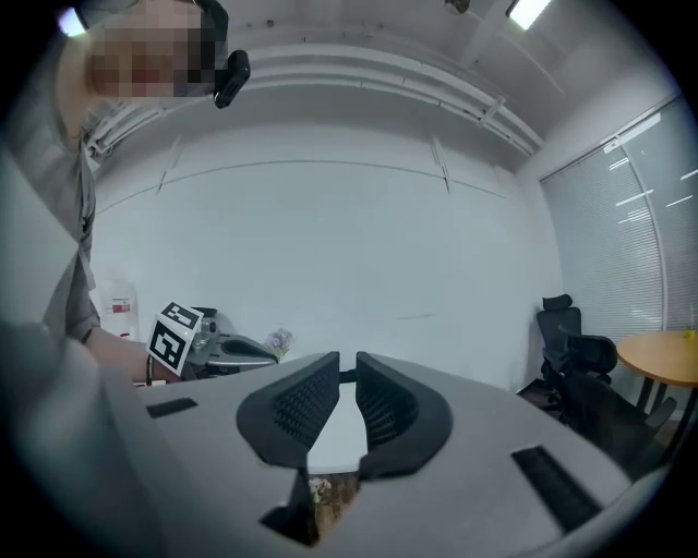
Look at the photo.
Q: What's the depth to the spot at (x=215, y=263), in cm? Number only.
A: 81
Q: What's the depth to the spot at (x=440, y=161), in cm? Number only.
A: 110
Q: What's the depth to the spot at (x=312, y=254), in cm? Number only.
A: 89
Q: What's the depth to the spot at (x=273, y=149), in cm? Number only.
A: 93
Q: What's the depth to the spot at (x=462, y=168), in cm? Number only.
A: 113
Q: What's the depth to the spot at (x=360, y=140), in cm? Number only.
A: 103
